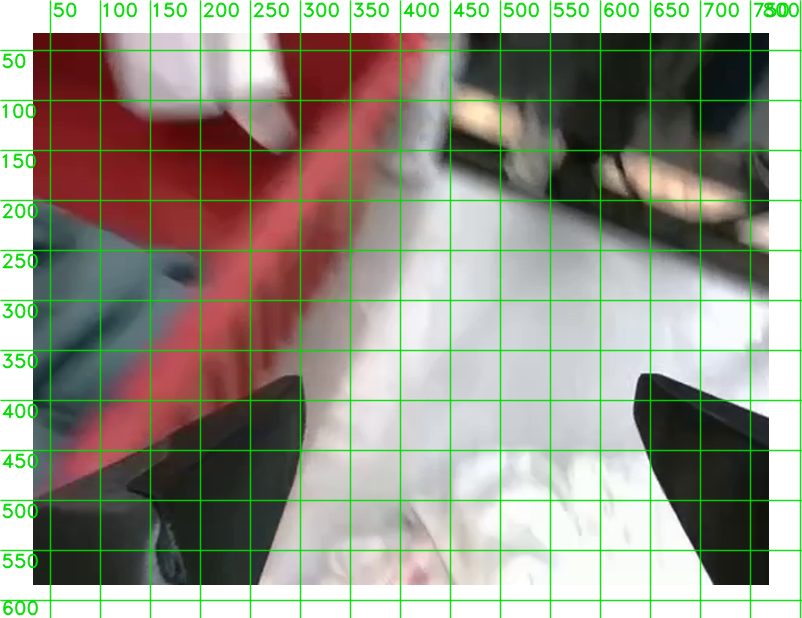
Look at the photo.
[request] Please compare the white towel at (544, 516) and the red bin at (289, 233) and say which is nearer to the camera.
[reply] red bin
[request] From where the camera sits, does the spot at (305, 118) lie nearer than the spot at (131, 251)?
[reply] No
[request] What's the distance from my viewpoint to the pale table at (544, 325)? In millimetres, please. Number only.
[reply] 530
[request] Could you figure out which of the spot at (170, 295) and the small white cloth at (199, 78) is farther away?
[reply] small white cloth at (199, 78)
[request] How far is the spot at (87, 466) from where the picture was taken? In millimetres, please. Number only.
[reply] 177
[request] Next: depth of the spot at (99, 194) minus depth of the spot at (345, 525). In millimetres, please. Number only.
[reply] 117
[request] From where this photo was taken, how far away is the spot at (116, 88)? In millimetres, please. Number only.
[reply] 573
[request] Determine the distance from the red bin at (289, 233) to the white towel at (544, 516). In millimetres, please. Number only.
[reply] 255
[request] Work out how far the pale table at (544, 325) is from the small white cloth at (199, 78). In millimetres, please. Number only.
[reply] 418
